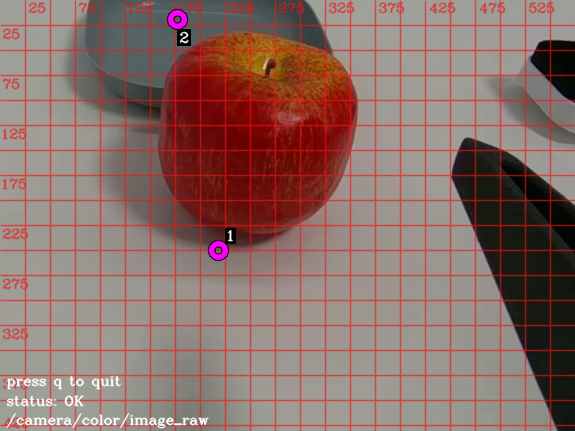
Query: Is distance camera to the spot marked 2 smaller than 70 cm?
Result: yes
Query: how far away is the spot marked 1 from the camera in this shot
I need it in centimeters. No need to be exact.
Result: 25 cm
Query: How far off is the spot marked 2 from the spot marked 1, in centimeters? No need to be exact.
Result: 19 cm
